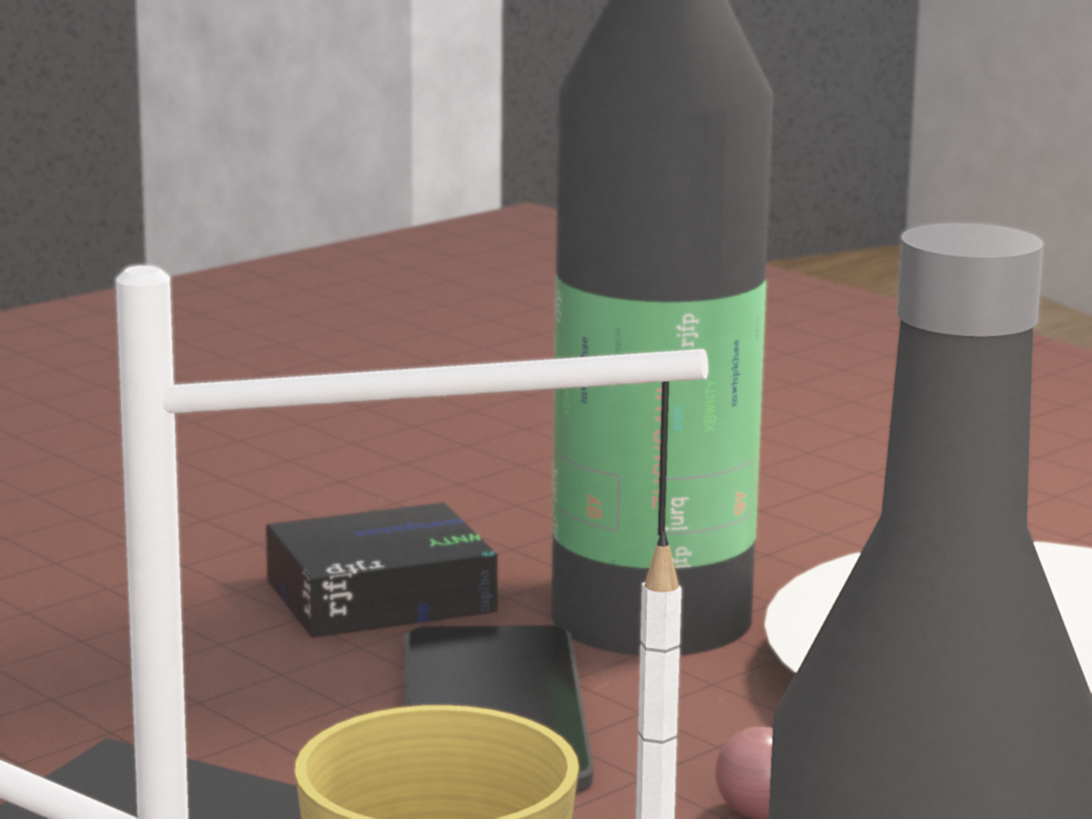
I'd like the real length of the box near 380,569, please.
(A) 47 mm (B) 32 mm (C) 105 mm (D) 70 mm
(C) 105 mm
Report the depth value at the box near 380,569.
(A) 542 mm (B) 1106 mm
(B) 1106 mm
